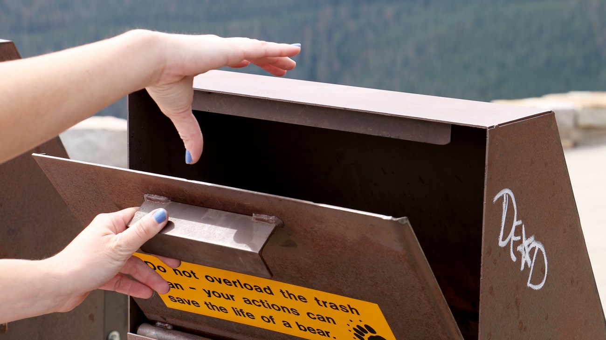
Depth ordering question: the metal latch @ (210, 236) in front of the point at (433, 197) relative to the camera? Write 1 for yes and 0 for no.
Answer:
1
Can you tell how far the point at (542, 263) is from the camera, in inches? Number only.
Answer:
50
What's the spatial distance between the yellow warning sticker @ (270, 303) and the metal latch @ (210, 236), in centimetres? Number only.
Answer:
17
